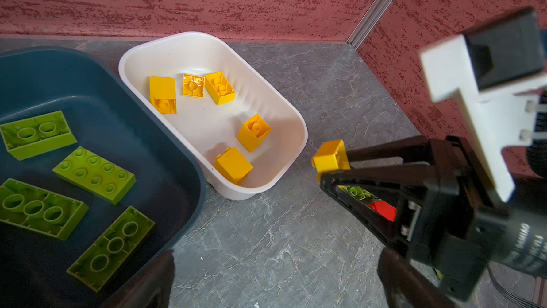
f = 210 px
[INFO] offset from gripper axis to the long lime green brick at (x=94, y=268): left 16.1 cm; down 8.8 cm
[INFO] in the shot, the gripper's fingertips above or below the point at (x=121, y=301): above
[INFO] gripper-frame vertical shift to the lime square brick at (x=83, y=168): down 3.3 cm
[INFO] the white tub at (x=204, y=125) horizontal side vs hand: left
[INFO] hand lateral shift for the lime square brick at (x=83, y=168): left 20.1 cm
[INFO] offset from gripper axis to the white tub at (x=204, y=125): left 10.9 cm; down 3.4 cm
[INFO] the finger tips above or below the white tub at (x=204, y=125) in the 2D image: below
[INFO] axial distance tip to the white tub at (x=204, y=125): 23.8 cm
